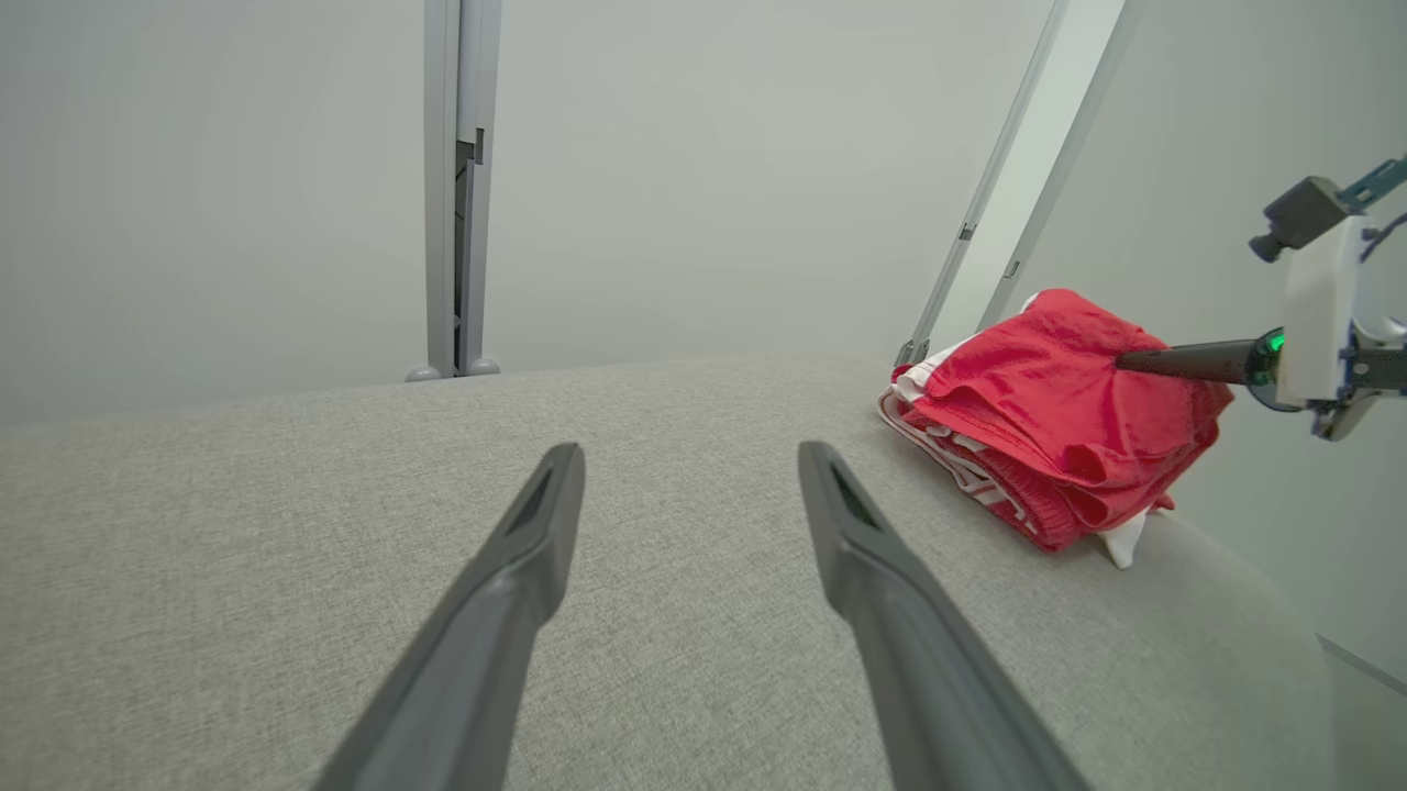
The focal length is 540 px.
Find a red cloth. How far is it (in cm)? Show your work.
Pixel: (1086, 424)
Opposite edges: (987, 330), (1163, 494)
Apparent span = sqrt((1163 - 987)**2 + (494 - 330)**2) = 241 px
Physical span ~ 14.3 cm
Distance from the camera = focal length * physical span / apparent span = 540 * 14.3 / 241 = 32.0 cm
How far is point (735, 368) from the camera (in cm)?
50.0
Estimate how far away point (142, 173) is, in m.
0.40
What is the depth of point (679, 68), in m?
0.64
